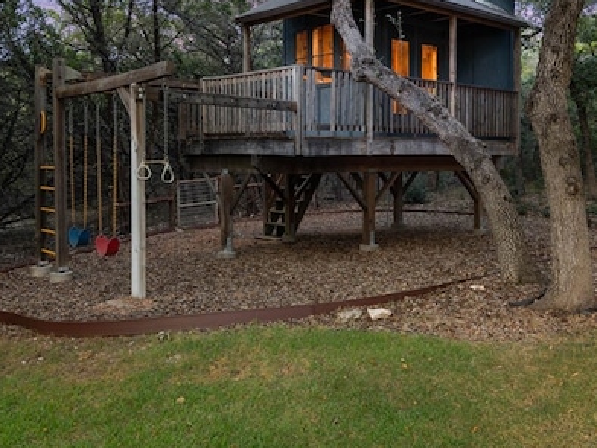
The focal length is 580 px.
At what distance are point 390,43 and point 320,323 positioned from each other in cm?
750

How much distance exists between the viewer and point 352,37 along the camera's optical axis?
23.6 feet

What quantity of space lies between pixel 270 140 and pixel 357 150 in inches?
54.9

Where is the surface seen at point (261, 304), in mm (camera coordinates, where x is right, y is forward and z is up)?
(-419, 6957, -921)

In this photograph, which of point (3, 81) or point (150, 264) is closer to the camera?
point (150, 264)

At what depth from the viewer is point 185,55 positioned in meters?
17.8

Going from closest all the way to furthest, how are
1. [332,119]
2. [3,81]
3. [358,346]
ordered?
1. [358,346]
2. [332,119]
3. [3,81]

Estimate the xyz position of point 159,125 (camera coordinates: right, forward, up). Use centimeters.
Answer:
(-383, 1621, 276)

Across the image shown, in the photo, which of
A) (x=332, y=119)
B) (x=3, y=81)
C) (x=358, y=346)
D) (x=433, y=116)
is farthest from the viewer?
(x=3, y=81)

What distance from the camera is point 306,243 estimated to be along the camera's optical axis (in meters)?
11.4

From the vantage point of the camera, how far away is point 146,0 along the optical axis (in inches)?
635

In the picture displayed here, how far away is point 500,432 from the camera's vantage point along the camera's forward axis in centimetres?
377

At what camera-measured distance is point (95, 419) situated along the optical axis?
4.38 metres

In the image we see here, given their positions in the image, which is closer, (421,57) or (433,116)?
(433,116)

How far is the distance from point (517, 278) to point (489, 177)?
1.25 meters

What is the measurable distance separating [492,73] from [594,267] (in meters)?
6.26

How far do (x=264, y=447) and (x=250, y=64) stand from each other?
933cm

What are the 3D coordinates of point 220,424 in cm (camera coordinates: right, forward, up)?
(-52, 413, -135)

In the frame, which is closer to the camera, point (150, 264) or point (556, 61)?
point (556, 61)

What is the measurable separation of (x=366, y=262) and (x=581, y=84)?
12376mm

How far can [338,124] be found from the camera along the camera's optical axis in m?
9.21

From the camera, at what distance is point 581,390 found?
13.8 ft

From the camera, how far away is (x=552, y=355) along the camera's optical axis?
15.9 feet
